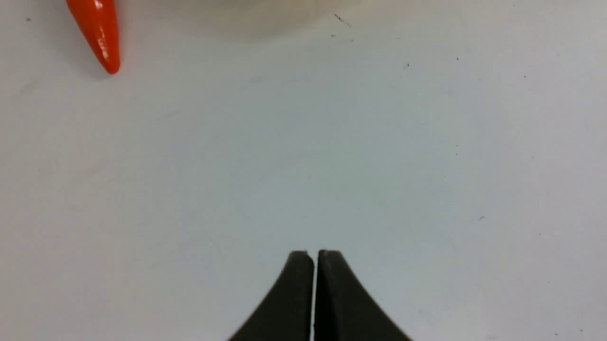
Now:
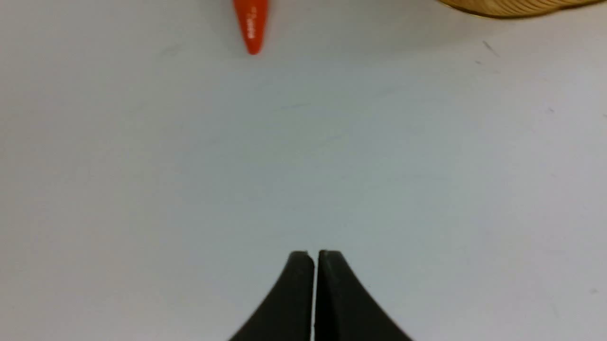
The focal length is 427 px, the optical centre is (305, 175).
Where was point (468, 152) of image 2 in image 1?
[347, 123]
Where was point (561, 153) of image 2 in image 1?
[430, 105]
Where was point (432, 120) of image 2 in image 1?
[306, 101]
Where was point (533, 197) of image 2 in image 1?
[416, 152]
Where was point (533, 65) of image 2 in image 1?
[386, 28]
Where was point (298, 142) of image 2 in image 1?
[182, 150]
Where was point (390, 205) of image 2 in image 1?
[286, 191]
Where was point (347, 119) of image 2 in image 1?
[225, 117]
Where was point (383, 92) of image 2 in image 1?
[253, 83]
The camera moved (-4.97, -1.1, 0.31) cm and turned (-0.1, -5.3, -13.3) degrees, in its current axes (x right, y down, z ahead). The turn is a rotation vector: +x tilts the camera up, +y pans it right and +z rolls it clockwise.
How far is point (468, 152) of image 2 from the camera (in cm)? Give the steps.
Match in image 1: (347, 123)
Lens distortion: small
Without the rotation = (347, 123) rotated by (0.1, 5.3, 13.3) degrees = (398, 137)
Parallax in x = 398 - 468 = -70 px
Pixels from centre = 398 - 305 = 93 px
Depth = (focal length * move right - pixels from centre * move ahead) / parallax = (427 * (-4.97) - 93 * 0.31) / (-70) = (-2122.19 - 28.83) / (-70) = -2151.02 / (-70) = 30.7 cm
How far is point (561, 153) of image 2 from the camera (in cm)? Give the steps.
Match in image 1: (430, 105)
Lens distortion: small
Without the rotation = (430, 105) rotated by (0.1, 5.3, 13.3) degrees = (487, 138)
Parallax in x = 487 - 561 = -74 px
Pixels from centre = 487 - 305 = 182 px
Depth = (focal length * move right - pixels from centre * move ahead) / parallax = (427 * (-4.97) - 182 * 0.31) / (-74) = (-2122.19 - 56.42) / (-74) = -2178.61 / (-74) = 29.4 cm
